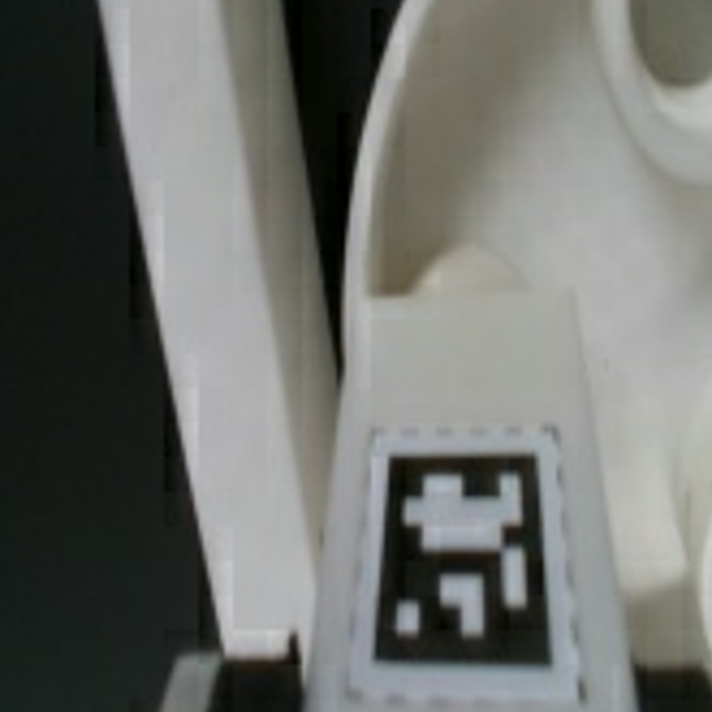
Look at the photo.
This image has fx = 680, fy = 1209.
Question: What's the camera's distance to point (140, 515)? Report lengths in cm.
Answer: 17.0 cm

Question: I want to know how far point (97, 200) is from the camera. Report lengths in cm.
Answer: 15.8 cm

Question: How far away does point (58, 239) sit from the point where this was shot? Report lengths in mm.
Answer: 162 mm

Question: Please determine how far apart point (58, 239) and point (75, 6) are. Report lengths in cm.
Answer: 3.0 cm

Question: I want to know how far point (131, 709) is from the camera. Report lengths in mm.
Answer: 181 mm

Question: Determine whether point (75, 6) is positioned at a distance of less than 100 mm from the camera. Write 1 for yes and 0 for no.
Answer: 0

